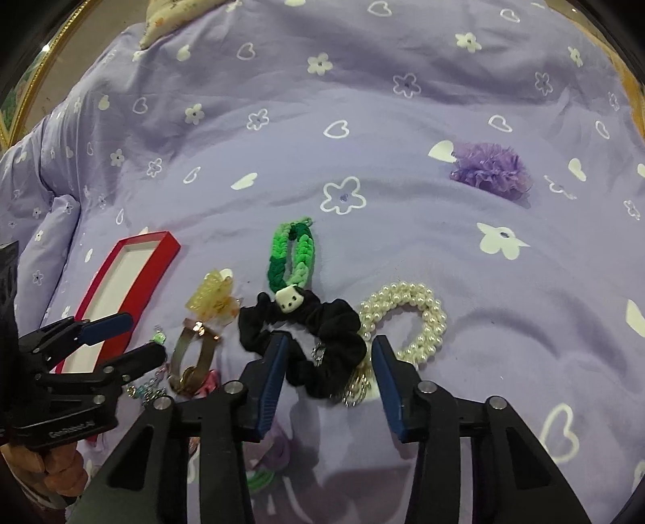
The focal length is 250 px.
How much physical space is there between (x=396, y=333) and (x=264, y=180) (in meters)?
0.23

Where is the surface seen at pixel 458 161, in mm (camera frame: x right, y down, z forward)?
(126, -111, 198)

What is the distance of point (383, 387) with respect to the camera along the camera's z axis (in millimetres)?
91

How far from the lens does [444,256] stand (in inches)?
6.31

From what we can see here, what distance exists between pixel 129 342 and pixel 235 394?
238 millimetres

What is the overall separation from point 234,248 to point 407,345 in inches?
7.05

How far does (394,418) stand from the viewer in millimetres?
72

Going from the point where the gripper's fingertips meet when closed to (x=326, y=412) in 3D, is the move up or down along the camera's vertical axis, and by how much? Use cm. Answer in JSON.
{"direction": "down", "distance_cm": 4.2}

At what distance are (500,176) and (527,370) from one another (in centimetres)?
15.9

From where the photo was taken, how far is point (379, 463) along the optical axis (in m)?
0.10

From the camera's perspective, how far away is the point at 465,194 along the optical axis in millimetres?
181

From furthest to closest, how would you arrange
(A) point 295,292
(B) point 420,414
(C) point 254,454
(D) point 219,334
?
(D) point 219,334 > (A) point 295,292 > (C) point 254,454 > (B) point 420,414

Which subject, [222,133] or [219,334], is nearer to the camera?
[219,334]

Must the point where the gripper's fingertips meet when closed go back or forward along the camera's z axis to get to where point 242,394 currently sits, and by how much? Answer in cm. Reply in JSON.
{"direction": "back", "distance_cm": 5.5}

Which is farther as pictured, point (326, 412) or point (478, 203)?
point (478, 203)

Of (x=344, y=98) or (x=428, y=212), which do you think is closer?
(x=428, y=212)

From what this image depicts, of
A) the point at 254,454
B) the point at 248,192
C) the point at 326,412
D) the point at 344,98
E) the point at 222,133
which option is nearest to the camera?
the point at 254,454

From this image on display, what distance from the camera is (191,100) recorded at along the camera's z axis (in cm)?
32.7

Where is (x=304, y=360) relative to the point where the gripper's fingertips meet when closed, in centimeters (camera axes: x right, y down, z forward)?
(-1.4, 1.0, 0.4)

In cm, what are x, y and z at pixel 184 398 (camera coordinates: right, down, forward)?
(-11.1, 9.4, 15.1)

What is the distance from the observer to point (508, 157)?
0.532 feet

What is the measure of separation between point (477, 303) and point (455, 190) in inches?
4.22

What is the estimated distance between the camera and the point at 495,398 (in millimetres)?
66

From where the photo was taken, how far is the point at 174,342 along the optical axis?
18.9 cm

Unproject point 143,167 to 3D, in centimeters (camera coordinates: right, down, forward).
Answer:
(-39.0, -23.2, 38.0)

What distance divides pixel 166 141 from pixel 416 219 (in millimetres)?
482

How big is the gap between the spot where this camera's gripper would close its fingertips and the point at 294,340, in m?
0.02
